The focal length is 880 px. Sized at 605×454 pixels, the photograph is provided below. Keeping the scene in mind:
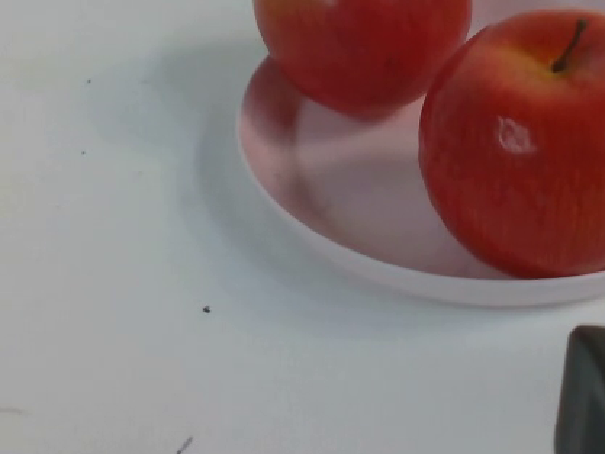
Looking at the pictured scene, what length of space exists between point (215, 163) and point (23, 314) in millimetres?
93

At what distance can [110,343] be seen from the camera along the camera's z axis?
28.1cm

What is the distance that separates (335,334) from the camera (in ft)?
0.91

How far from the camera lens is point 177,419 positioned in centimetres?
25.8

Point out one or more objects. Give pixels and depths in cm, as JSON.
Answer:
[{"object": "pale pink plate", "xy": [331, 180], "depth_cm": 32.5}]

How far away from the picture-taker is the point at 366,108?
0.32 metres

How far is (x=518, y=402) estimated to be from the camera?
10.04 inches

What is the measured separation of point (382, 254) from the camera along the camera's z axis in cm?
29.6

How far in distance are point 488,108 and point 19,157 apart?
0.20 meters

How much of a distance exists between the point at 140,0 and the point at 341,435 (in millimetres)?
267

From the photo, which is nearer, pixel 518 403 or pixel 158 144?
pixel 518 403

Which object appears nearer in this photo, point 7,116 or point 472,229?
point 472,229

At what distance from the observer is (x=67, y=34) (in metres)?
0.42

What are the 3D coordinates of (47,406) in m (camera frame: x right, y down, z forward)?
(-0.076, 0.054, 0.265)

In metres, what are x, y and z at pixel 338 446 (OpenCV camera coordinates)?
(0.010, 0.062, 0.249)

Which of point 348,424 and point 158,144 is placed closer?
point 348,424

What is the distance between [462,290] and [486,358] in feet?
0.07

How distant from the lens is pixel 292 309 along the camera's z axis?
0.937 ft
